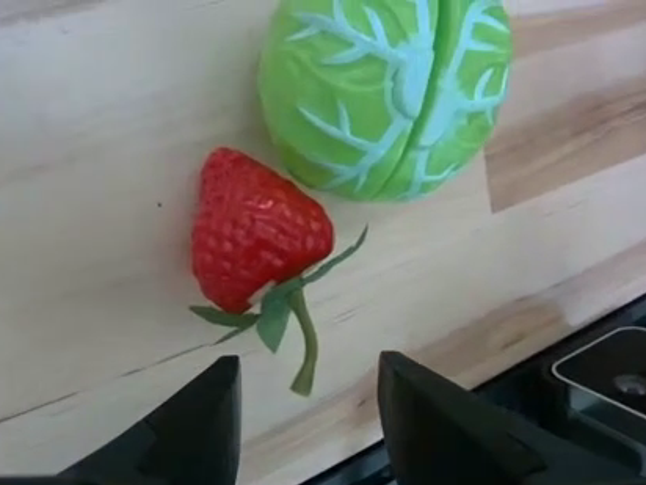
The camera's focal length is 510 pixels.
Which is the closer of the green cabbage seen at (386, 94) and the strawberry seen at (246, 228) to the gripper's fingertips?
The strawberry
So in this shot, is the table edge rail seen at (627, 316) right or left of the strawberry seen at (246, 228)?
Right
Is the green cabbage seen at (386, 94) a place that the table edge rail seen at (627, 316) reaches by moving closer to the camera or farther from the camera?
Closer
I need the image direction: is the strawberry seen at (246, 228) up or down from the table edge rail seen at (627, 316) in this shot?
Up
